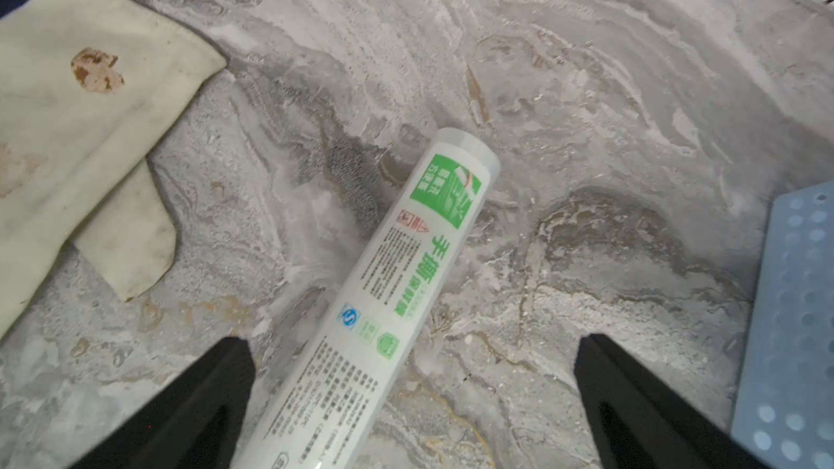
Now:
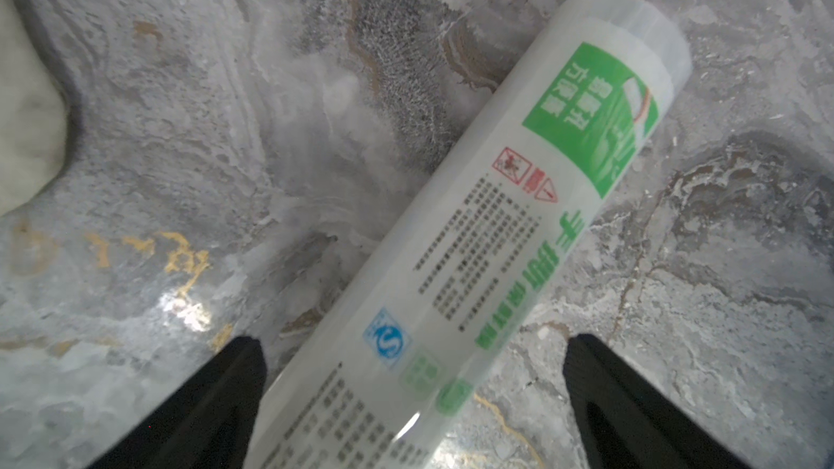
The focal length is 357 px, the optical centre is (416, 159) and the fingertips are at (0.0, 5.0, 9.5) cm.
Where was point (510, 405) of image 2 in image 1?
[454, 397]
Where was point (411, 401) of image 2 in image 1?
[363, 346]
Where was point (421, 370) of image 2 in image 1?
[366, 328]
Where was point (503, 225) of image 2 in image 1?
[402, 247]
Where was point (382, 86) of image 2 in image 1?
[345, 195]
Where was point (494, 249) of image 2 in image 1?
[399, 260]
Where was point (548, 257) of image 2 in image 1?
[429, 261]
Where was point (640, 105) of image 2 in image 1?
[466, 178]
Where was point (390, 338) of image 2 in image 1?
[350, 315]
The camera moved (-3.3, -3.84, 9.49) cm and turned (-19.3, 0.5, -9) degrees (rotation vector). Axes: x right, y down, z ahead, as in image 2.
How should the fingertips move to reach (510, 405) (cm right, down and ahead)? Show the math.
Same point in image 1: (454, 397)
Lens distortion: small
Without the rotation = (454, 397) rotated by (19.3, -0.5, 9) degrees = (422, 253)
Disparity in y = 253 - 405 = -152 px
Pixels from centre = 253 - 159 = 94 px
Depth = (focal length × move down - pixels from centre × move ahead) / disparity = (357 × (-3.84) - 94 × 9.49) / (-152) = (-1370.88 - 892.06) / (-152) = -2262.94 / (-152) = 14.9 cm
Right of the camera ≈ 3.9 cm
Down from the camera ≈ 9.6 cm
From the fingertips = (right, down, depth) - fingertips = (3.9, 9.6, 14.9) - (0.0, 5.0, 9.5) = (3.9, 4.6, 5.4) cm
If I closed now, would that point be between the fingertips? no
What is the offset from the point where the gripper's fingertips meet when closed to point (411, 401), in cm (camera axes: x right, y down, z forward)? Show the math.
Same point in image 1: (363, 346)
Lens distortion: small
Without the rotation = (363, 346) rotated by (19.3, -0.5, 9) degrees = (348, 203)
Disparity in y = 203 - 401 = -198 px
Pixels from centre = 203 - 159 = 44 px
Depth = (focal length × move down - pixels from centre × move ahead) / disparity = (357 × (-3.84) - 44 × 9.49) / (-198) = (-1370.88 - 417.56) / (-198) = -1788.44 / (-198) = 9.0 cm
Right of the camera ≈ -0.1 cm
Down from the camera ≈ 5.8 cm
From the fingertips = (right, down, depth) - fingertips = (-0.1, 5.8, 9.0) - (0.0, 5.0, 9.5) = (-0.1, 0.8, -0.5) cm
If I closed now, would that point be between the fingertips? yes
